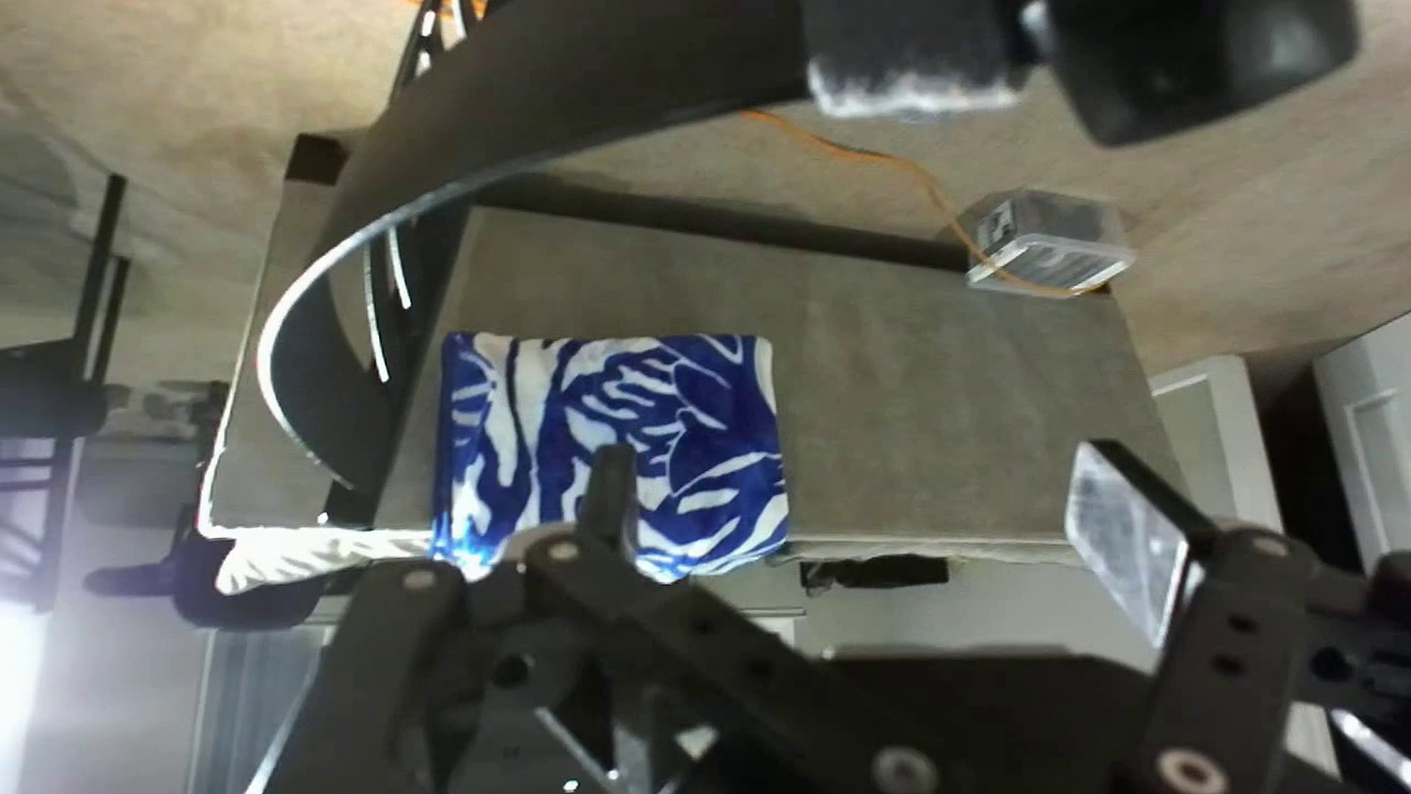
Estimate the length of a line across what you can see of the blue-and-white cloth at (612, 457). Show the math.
Real size ≈ 58.4 cm
Opposite edges: (438, 456), (780, 459)
Apparent size = √((780 - 438)² + (459 - 456)²) = 342 px
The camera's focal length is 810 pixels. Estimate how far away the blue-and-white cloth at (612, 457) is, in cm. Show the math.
Distance = focal length · real size / apparent size = 810 · 58.4 / 342 = 138.3 cm
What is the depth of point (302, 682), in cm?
386.2
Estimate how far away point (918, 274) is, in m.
1.93
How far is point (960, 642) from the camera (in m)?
4.11
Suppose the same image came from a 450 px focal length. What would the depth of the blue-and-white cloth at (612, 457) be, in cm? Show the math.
Distance = focal length · real size / apparent size = 450 · 58.4 / 342 = 76.8 cm
